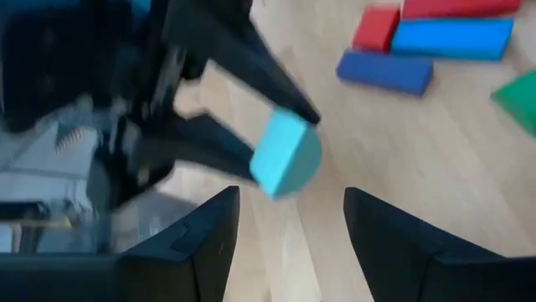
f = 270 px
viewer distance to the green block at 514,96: 17 cm
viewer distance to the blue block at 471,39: 19 cm
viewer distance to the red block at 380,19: 23 cm
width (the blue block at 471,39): 3 cm
